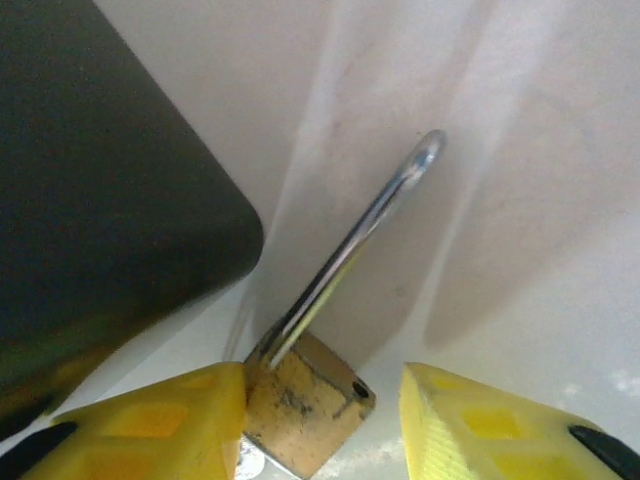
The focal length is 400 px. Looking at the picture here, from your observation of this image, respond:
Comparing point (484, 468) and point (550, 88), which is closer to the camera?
point (484, 468)

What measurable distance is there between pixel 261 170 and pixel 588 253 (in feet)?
0.24

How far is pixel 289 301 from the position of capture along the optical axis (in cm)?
10.1

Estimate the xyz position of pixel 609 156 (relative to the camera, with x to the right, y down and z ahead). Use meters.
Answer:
(0.059, -0.017, 0.081)

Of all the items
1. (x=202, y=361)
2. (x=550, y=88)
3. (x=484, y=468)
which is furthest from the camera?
(x=202, y=361)

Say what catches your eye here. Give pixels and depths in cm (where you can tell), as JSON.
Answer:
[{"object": "brass padlock", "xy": [304, 402], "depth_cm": 9.0}, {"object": "painted box", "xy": [94, 198]}, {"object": "white bench", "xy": [524, 198], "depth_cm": 8.5}]

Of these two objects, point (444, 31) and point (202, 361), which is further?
point (202, 361)

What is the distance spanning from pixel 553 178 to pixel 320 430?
75 millimetres

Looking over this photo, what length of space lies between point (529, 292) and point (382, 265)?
3.3cm

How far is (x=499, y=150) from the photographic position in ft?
0.28

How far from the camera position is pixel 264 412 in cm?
9.1

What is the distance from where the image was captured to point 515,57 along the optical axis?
0.269 ft

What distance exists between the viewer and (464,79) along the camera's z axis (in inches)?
3.33

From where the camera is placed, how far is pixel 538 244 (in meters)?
0.09

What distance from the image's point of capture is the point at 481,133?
0.09m

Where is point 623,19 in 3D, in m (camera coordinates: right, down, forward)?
(0.058, -0.042, 0.077)

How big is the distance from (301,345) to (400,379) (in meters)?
0.03

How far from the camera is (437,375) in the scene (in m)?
0.08
